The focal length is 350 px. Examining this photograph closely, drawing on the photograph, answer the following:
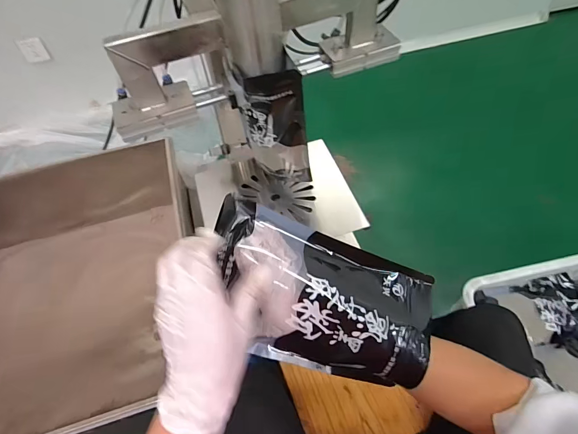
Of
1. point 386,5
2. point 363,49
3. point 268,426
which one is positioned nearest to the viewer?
point 268,426

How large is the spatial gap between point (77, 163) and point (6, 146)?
807 mm

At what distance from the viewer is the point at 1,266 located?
43.90 inches

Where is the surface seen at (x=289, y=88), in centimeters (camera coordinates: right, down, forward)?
(0.1, -17.8, 48.2)

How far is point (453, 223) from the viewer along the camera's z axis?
983 mm

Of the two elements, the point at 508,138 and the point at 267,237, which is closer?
the point at 267,237

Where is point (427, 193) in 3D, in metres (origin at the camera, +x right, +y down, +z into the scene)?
(0.432, -0.072, 1.084)

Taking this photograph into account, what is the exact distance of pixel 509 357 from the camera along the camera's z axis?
1.625 feet

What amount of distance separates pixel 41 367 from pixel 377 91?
4.434 ft

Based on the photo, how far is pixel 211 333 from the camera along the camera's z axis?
262 millimetres

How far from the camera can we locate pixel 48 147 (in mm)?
1592

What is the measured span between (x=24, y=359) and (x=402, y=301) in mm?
1099

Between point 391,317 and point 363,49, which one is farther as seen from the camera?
point 363,49

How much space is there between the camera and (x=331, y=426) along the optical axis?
1.789 ft

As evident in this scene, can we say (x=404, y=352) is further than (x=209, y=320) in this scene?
Yes

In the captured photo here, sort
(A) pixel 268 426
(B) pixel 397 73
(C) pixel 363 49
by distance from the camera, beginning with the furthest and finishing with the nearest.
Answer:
(B) pixel 397 73, (C) pixel 363 49, (A) pixel 268 426

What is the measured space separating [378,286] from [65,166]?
1046 millimetres

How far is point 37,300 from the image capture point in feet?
3.459

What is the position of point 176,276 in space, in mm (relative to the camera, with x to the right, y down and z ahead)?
(-90, 47, 277)

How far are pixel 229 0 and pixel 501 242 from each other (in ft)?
2.655

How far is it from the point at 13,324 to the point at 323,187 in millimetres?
994

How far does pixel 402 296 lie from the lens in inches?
14.92

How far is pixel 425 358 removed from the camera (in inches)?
14.05
